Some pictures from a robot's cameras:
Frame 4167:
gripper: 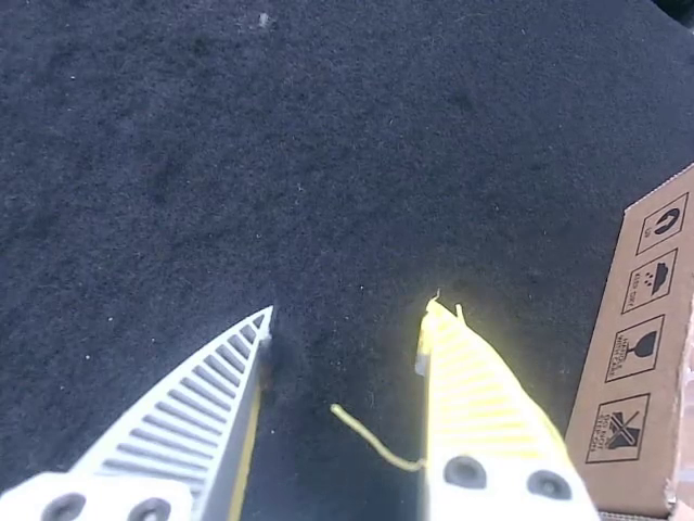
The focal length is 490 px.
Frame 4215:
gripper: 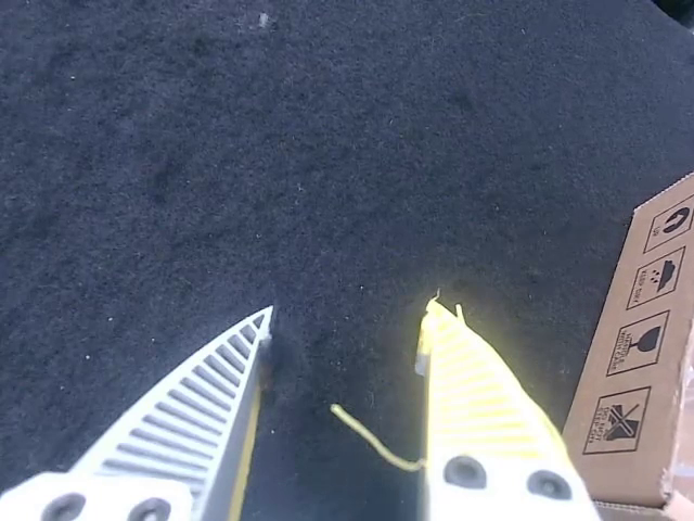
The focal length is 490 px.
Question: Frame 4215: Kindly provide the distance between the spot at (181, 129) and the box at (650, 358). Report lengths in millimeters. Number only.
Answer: 190

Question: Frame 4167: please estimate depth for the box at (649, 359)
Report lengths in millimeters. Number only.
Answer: 163

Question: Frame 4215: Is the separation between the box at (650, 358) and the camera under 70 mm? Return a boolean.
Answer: false

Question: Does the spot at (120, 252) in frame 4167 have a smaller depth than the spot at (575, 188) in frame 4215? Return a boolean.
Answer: true

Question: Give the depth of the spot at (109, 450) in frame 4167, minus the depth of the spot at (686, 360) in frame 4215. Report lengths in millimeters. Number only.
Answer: -63

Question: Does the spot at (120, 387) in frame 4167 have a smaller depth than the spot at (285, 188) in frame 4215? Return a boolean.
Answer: true

